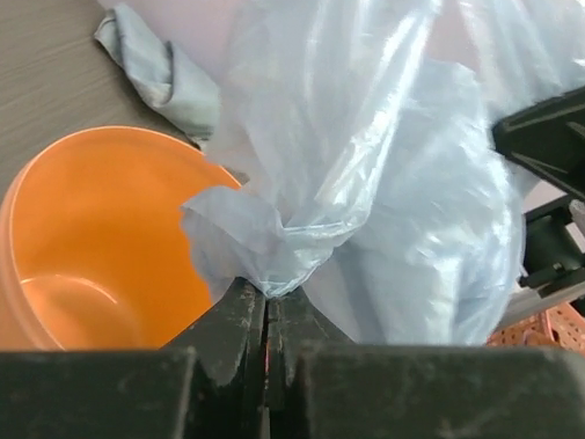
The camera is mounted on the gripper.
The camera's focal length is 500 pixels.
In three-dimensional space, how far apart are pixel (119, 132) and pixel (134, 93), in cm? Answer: About 43.9 cm.
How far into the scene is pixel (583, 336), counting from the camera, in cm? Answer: About 114.2 cm.
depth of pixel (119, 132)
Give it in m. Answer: About 0.415 m.
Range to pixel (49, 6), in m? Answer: About 0.788 m.
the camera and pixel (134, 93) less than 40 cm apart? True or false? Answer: False.
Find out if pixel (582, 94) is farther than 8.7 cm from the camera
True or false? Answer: True.
